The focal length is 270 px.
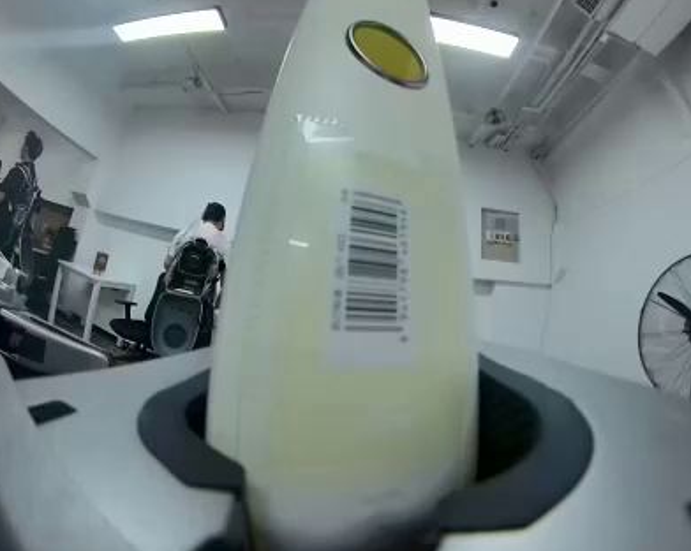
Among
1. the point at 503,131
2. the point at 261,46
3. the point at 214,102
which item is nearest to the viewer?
the point at 261,46

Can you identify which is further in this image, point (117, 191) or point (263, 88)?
point (117, 191)

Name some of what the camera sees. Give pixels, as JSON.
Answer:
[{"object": "barcode label", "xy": [371, 257]}]

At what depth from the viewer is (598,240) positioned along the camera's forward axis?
177.2cm

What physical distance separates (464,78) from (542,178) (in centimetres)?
151.5

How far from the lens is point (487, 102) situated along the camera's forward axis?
206.3 centimetres

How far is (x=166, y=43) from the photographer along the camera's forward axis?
1.87 metres

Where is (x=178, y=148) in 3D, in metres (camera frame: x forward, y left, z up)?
(2.789, 2.141, 1.483)

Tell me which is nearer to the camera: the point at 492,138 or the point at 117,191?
the point at 492,138

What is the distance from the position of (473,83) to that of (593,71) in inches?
44.56

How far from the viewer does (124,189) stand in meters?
2.80

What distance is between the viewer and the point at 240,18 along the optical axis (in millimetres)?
1618

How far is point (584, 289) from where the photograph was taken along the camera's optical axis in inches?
76.21

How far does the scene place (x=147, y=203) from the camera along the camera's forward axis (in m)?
2.76

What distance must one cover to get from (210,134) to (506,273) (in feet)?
12.27

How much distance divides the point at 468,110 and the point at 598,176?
56.29 inches

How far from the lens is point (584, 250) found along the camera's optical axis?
194.9 cm

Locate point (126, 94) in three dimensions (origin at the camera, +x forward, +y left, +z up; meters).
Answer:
(2.562, 3.182, 2.316)
